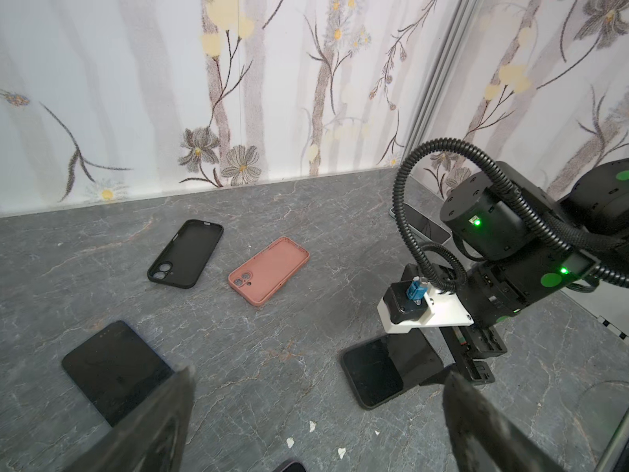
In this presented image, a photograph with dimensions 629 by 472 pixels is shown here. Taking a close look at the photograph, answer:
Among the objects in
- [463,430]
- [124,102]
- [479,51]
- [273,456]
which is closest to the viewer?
[463,430]

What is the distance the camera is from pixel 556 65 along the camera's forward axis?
22.62 inches

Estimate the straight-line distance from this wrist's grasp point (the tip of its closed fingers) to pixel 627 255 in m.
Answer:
0.247

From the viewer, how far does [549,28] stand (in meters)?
0.573

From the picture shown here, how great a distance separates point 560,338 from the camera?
0.475 m

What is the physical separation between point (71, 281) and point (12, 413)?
0.166 meters

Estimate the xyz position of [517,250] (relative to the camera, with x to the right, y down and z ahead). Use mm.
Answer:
(176, 12, 225)

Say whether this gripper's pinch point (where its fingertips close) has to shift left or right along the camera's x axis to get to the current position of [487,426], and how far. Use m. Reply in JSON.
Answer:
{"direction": "right", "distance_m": 0.042}

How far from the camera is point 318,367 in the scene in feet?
1.207

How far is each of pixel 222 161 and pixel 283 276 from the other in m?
0.339

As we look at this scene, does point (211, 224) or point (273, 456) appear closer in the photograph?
point (273, 456)

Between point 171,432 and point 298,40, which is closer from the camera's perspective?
point 171,432

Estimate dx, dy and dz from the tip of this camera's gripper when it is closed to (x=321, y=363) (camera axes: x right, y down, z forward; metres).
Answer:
(0.010, 0.117, 0.276)

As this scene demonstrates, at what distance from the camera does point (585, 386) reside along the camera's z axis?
414 millimetres

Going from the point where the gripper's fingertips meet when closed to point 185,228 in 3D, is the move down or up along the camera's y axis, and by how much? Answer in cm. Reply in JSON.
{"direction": "up", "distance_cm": 6.3}

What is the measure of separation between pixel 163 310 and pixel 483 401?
41.9cm

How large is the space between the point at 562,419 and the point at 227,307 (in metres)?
0.507

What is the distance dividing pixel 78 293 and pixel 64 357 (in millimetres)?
101

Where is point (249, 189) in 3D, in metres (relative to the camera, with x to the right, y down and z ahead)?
(-0.158, -0.106, 0.648)

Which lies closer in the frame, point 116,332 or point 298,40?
point 116,332

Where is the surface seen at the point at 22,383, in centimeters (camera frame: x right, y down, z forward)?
(-32.6, 15.3, 30.2)

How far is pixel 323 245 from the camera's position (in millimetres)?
549

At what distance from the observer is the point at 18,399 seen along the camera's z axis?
0.956 ft

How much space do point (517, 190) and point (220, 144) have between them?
0.586 meters

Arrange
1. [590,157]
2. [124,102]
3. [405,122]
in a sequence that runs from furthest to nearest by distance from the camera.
[405,122]
[590,157]
[124,102]

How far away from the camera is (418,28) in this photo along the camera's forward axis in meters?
0.697

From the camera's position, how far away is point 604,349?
47.4 centimetres
